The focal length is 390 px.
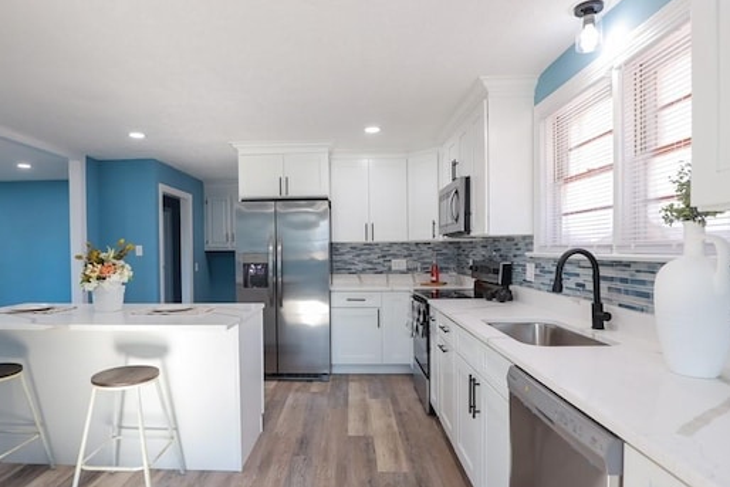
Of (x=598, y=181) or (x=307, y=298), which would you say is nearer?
(x=598, y=181)

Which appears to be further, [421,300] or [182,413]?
[421,300]

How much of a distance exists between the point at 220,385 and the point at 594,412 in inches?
73.2

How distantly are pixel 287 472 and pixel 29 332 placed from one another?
69.2 inches

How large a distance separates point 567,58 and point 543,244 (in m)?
1.06

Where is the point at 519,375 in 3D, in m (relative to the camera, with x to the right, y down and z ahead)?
(0.52, 0.46, 1.36)

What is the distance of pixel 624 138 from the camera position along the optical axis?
1.86m

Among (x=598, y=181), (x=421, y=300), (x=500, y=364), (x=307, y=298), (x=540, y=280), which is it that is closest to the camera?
(x=500, y=364)

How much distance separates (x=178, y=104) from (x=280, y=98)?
75 cm

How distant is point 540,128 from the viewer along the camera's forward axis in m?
2.58

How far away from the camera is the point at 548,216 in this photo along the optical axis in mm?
2525

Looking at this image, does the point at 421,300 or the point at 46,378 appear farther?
the point at 421,300

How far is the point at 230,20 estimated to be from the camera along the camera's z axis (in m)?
1.77

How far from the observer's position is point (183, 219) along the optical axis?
5.20 meters

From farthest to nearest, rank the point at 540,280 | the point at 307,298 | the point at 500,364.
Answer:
the point at 307,298, the point at 540,280, the point at 500,364

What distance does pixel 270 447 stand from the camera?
239cm

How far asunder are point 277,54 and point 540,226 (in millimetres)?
1884

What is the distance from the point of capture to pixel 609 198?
2.00 m

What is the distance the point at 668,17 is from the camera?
157cm

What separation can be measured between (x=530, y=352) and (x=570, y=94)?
1.52 meters

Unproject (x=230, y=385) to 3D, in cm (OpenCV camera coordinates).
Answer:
(-78, 83, 214)

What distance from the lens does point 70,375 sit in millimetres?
2141

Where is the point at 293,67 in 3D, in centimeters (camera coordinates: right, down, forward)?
(-42, -101, 223)
